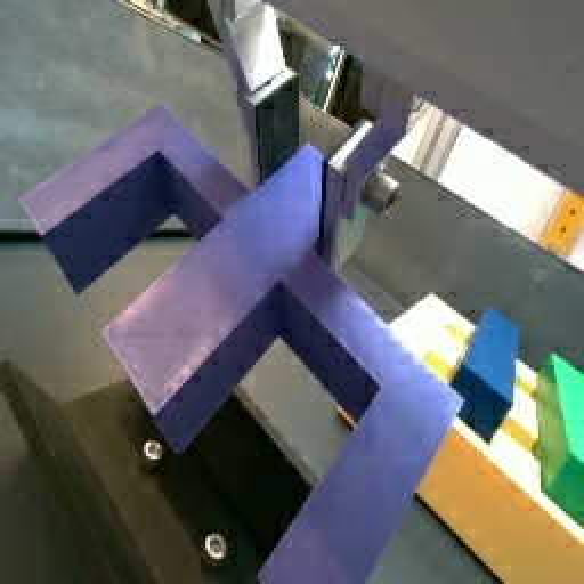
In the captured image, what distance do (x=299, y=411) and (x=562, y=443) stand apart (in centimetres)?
17.9

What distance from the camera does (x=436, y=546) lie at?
0.237 metres

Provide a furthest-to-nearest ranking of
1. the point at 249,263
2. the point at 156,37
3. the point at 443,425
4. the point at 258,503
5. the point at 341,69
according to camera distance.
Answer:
1. the point at 341,69
2. the point at 156,37
3. the point at 258,503
4. the point at 249,263
5. the point at 443,425

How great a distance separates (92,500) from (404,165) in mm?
531

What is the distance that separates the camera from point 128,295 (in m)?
0.292

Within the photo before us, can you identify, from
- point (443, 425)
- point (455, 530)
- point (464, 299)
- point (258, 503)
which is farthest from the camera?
point (464, 299)

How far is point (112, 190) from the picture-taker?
5.56 inches

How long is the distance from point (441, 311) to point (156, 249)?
0.324 meters

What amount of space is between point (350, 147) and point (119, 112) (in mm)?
337

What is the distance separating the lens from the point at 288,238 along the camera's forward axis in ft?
0.416

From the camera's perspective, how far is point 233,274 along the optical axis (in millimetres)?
119

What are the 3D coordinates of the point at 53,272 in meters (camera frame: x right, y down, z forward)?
(-0.179, -0.011, 0.272)

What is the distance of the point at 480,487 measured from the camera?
23.5 centimetres

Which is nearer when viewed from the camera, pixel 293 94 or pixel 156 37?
pixel 293 94

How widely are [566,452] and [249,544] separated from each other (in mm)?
203

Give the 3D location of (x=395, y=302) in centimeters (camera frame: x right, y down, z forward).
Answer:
(17.2, 1.3, 55.4)

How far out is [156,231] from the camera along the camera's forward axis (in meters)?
0.379

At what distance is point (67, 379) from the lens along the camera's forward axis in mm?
210

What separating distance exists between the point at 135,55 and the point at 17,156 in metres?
0.170

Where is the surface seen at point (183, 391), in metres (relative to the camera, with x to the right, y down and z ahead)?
(-0.030, 0.022, 0.103)

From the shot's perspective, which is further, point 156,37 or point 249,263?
point 156,37

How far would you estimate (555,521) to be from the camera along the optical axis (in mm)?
214
